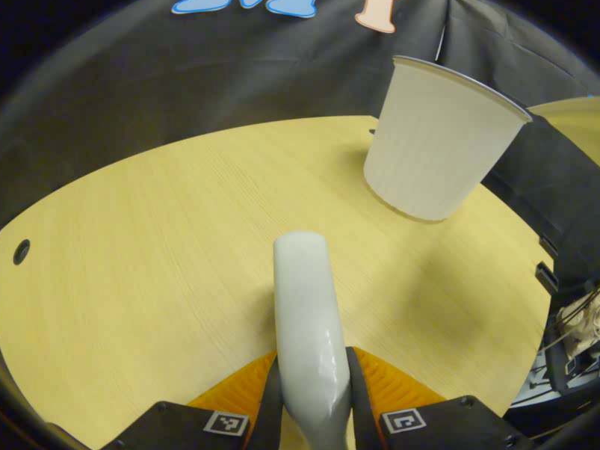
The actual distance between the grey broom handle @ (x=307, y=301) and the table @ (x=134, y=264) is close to 0.18m.
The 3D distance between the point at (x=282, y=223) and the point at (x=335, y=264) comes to 0.08m.
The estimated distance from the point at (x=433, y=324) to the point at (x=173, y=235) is 0.29m.
